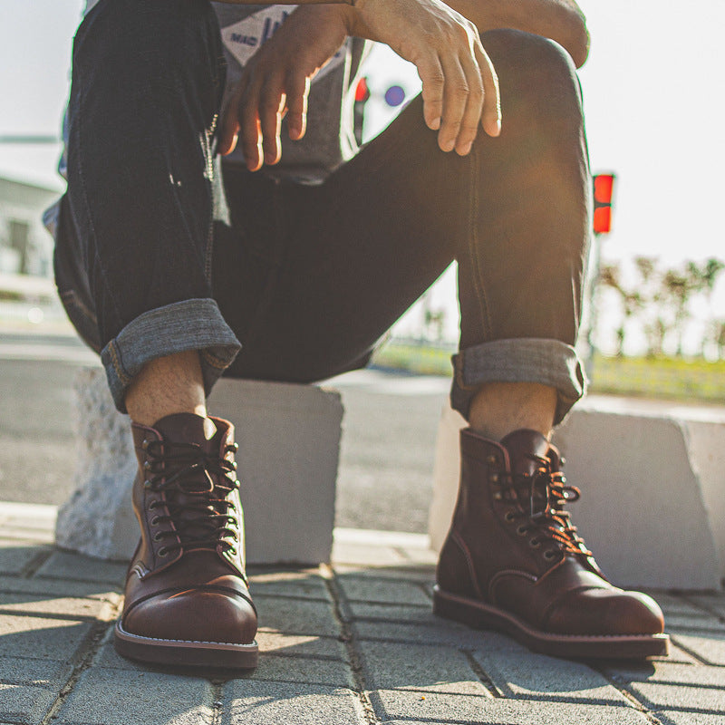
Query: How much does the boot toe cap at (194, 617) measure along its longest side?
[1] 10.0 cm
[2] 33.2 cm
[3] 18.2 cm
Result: [1]
